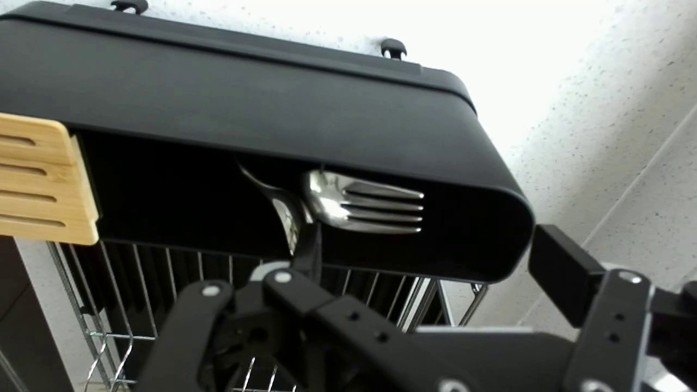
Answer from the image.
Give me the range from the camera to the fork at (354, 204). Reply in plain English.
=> From where the picture was taken, the fork at (354, 204) is about 16.7 cm away.
